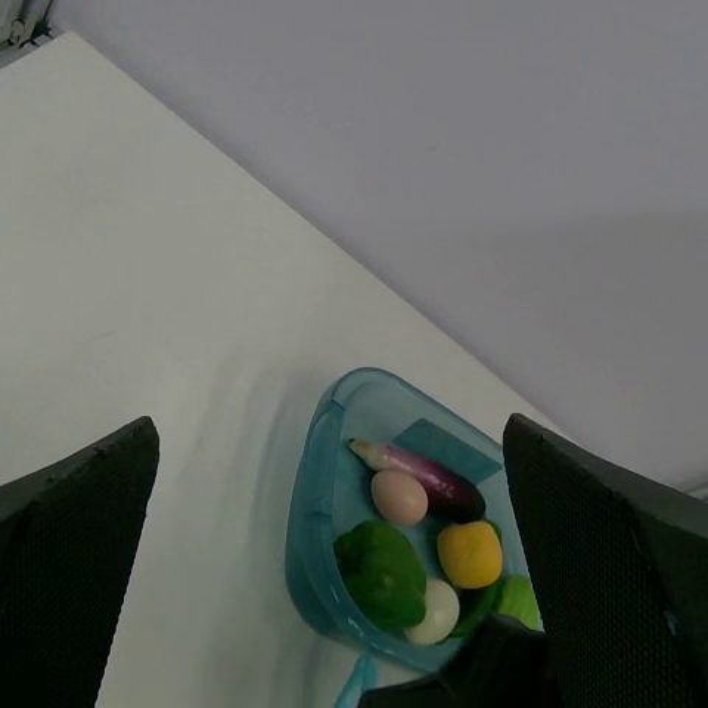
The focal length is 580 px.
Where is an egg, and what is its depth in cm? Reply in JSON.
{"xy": [400, 500], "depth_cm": 53.8}
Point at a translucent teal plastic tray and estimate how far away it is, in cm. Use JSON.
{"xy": [370, 404], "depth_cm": 54.8}
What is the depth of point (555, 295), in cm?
76.4
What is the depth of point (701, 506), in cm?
8.9
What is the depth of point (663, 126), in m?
0.59
